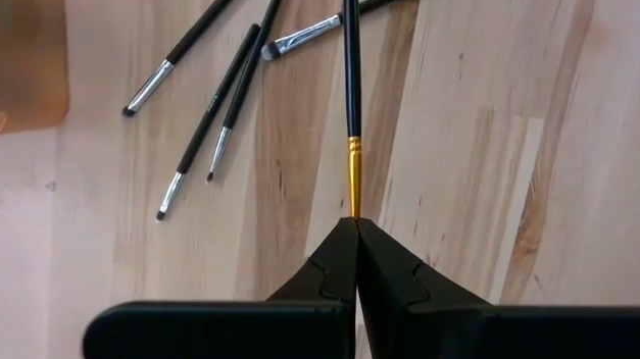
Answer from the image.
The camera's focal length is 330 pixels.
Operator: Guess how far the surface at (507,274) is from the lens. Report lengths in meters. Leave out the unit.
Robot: 0.211
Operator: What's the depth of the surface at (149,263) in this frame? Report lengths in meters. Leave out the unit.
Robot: 0.228
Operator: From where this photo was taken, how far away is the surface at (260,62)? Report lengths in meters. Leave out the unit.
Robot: 0.207
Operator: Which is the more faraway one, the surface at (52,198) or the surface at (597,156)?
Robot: surface at (52,198)
